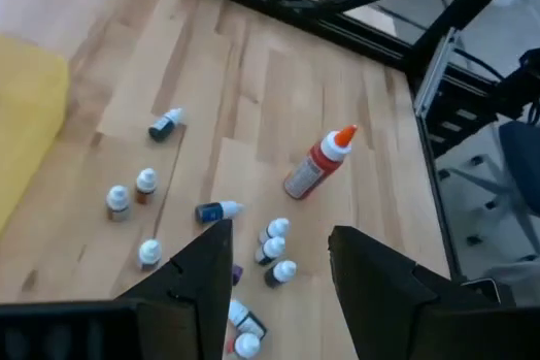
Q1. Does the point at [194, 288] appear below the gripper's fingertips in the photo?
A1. Yes.

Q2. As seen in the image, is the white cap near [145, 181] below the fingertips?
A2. No.

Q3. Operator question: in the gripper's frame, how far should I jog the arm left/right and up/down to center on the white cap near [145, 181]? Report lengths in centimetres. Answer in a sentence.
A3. The alignment correction needed for the white cap near [145, 181] in the gripper frame is 10.8 centimetres to the left and 4.9 centimetres down.

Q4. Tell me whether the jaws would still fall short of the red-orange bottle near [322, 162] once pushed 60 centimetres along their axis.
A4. no

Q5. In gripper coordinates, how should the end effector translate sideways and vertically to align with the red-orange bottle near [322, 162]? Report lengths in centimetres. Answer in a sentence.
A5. To line the gripper up with the red-orange bottle near [322, 162] in its own frame, it should move 5.6 centimetres to the right and 4.5 centimetres down.

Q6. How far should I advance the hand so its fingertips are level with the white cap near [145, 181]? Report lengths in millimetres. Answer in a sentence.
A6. The white cap near [145, 181] lies ahead of the gripper tips, along the gripper axis, by 181 millimetres.

